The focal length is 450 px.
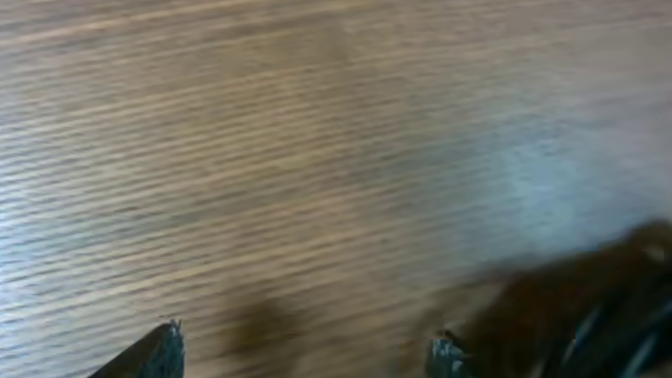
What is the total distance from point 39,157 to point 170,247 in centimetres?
4.0

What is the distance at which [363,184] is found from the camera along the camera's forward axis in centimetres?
13.0

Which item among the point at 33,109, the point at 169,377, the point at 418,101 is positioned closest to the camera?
the point at 169,377

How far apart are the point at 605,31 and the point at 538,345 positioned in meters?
0.106

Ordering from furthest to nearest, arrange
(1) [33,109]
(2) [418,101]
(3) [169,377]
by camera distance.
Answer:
1. (2) [418,101]
2. (1) [33,109]
3. (3) [169,377]

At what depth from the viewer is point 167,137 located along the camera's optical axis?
118 mm

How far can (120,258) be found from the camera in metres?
0.113

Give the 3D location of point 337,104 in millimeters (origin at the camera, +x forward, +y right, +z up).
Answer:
(130, 0, 25)

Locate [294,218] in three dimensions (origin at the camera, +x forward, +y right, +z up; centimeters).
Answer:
(12.5, -1.2, -0.8)

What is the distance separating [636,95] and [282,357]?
14.4 cm

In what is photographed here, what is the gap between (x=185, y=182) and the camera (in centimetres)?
11.8

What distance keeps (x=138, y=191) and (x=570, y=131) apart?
13.3 cm

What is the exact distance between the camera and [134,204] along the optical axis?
115 millimetres

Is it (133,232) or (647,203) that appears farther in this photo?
(647,203)

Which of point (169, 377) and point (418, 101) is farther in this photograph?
point (418, 101)

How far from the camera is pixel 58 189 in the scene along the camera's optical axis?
0.111 m

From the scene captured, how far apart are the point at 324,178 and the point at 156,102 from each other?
0.165 ft

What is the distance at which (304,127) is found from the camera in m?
0.127

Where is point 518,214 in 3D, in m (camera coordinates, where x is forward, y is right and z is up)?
(0.142, 0.056, -0.008)

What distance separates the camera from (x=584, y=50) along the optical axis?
15.2 centimetres

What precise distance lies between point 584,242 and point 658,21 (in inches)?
3.26

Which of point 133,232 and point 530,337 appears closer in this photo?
point 133,232

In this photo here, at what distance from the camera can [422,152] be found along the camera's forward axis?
135 millimetres
